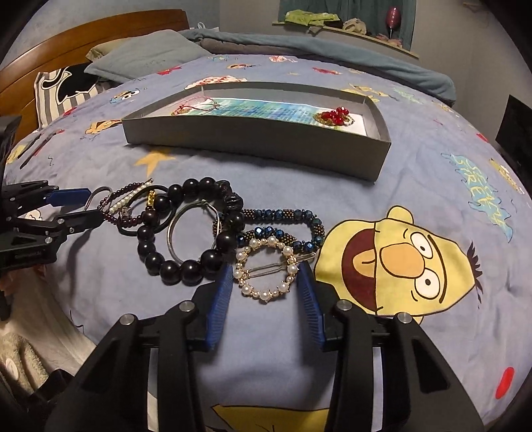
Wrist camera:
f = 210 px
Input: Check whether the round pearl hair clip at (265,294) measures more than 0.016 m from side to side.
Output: Yes.
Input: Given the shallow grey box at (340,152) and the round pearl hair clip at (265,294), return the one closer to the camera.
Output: round pearl hair clip
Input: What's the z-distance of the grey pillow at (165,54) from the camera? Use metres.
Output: 0.706
